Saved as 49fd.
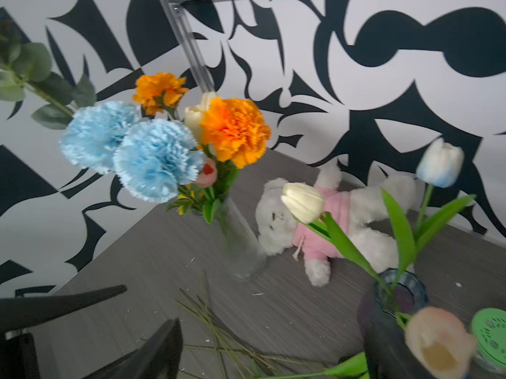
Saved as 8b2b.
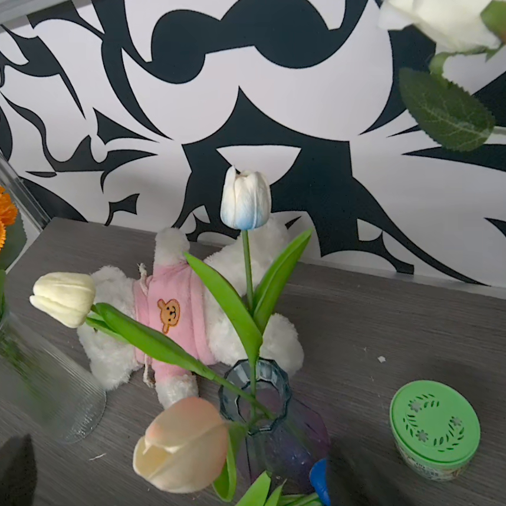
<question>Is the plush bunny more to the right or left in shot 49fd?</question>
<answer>right</answer>
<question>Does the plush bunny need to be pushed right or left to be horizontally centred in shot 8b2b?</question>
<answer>right</answer>
